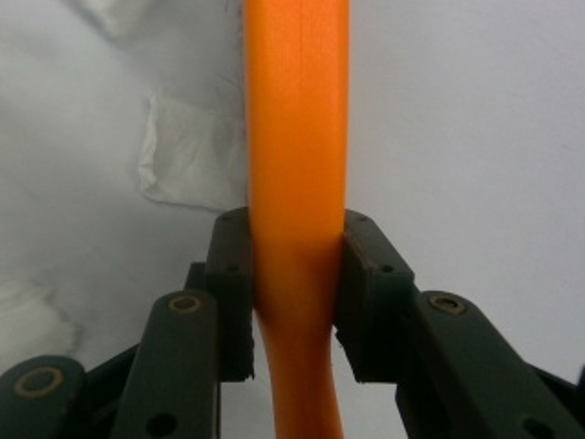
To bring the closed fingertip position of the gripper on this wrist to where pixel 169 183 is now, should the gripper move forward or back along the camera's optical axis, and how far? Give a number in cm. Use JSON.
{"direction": "forward", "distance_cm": 3.6}

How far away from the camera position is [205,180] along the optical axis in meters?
0.151

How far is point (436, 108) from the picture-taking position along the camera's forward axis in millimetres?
167

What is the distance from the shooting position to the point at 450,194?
0.171m

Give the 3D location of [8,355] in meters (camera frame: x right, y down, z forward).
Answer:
(-0.107, 0.052, 0.140)

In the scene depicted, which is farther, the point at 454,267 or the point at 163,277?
the point at 454,267

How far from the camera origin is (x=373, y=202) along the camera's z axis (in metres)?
0.165

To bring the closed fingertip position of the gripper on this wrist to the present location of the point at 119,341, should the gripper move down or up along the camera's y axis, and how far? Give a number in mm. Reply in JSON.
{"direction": "down", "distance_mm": 41}

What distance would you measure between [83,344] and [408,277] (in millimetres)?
128

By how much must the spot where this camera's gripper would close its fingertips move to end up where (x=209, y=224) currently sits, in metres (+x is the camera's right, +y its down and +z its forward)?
(-0.031, -0.005, 0.040)

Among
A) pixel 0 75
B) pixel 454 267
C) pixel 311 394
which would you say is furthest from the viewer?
pixel 454 267

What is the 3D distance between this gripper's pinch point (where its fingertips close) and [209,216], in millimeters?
51

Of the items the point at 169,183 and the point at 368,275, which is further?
the point at 169,183

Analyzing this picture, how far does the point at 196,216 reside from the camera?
0.151 meters

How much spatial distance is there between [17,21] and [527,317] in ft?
0.778

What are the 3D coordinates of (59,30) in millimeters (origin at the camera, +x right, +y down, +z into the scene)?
(-85, -69, 137)

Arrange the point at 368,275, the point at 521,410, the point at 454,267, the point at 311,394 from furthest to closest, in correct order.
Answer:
the point at 454,267 > the point at 311,394 > the point at 368,275 > the point at 521,410

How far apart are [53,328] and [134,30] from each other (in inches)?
4.58

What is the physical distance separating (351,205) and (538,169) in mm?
83

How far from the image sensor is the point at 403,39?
0.533 ft

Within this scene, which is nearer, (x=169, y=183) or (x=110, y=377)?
(x=110, y=377)

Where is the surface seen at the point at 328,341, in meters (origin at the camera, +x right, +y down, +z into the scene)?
(0.008, 0.029, 0.097)

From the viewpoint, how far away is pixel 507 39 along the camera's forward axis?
0.171m

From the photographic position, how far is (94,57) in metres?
0.140

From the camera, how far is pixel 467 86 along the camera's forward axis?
0.555 ft

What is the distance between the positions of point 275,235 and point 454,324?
0.040 m
